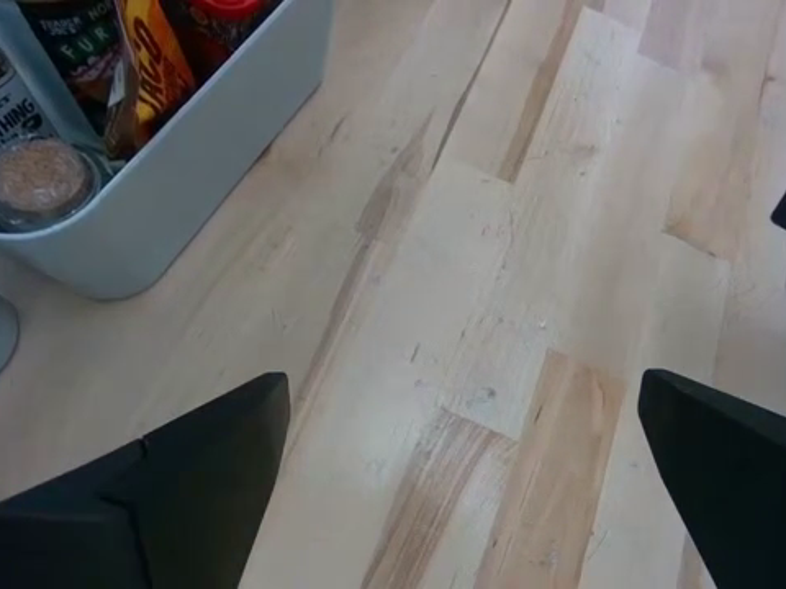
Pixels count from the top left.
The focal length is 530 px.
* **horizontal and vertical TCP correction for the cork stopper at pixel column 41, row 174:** Left: 14 cm / up: 3 cm
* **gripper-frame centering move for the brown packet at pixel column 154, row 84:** Left: 10 cm / up: 6 cm
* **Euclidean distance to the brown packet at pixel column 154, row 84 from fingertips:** 16 cm
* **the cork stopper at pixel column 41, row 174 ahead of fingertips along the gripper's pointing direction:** 9 cm
